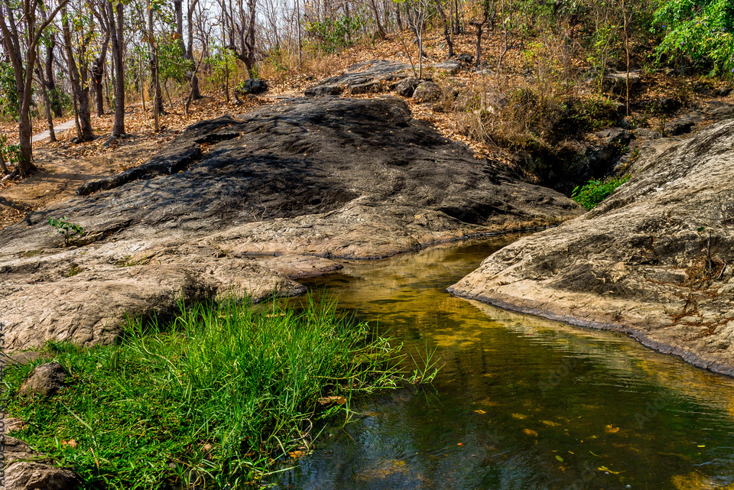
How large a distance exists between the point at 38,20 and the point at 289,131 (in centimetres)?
1561

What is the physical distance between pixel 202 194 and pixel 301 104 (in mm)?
6273

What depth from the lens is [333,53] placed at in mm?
23494

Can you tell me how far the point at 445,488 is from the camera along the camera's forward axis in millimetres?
2396

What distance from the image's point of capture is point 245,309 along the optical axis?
380 cm

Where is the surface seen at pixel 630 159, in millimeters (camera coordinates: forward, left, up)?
(14193, -7619, 2479)

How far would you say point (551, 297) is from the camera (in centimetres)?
505

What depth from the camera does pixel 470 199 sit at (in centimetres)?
1159

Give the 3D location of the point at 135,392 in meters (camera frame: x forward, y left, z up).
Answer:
(2.97, 1.41, -0.90)

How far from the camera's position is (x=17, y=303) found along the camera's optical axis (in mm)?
4498

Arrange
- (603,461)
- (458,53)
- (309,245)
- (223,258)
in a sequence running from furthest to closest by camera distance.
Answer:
1. (458,53)
2. (309,245)
3. (223,258)
4. (603,461)

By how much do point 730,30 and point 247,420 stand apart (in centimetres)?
1368

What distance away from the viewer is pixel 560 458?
2.53 m

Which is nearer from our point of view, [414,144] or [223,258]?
[223,258]

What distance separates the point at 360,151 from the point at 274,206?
346 centimetres

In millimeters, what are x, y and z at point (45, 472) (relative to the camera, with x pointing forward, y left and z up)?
(2112, 1389, -984)

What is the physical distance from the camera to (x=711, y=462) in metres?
2.45

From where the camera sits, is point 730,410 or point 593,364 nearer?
point 730,410

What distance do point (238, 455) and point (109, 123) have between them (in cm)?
2028

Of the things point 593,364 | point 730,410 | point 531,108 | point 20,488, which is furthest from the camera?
point 531,108

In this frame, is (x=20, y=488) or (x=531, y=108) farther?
(x=531, y=108)

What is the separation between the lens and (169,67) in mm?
18957

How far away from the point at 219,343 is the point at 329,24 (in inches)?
974
